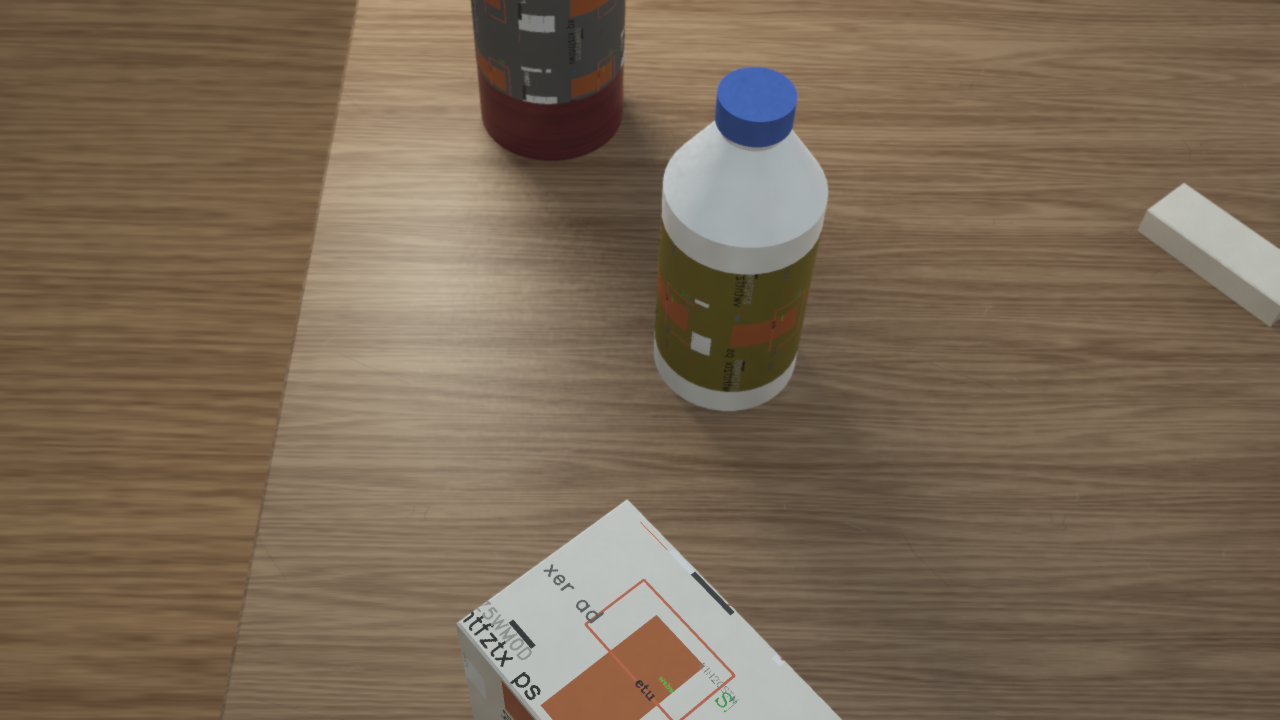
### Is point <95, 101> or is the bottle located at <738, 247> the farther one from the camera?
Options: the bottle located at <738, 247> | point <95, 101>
point <95, 101>

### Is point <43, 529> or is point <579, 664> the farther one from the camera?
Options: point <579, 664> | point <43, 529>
point <43, 529>

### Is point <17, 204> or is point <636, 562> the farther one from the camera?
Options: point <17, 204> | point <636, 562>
point <17, 204>

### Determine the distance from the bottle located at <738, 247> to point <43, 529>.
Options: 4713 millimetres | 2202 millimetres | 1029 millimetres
1029 millimetres

